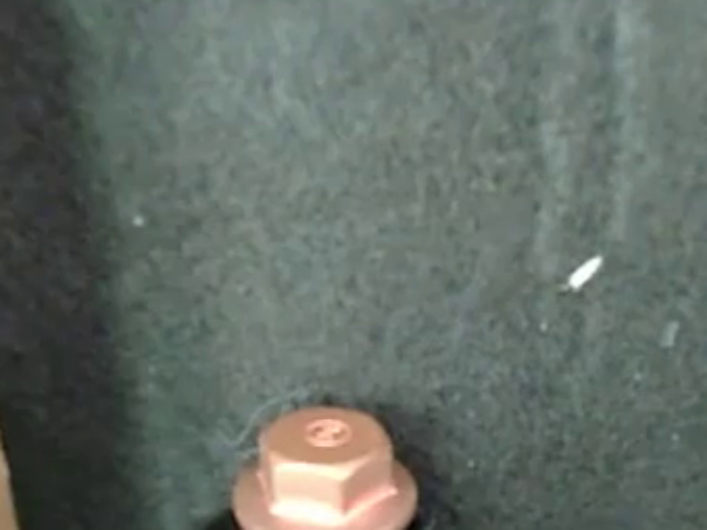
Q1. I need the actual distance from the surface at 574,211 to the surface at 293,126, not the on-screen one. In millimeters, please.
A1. Around 36 mm, point to point.

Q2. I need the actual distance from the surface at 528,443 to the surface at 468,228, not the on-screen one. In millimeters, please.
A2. Around 32 mm, point to point.

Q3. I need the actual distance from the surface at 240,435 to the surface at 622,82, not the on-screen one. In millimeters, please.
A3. Around 69 mm, point to point.

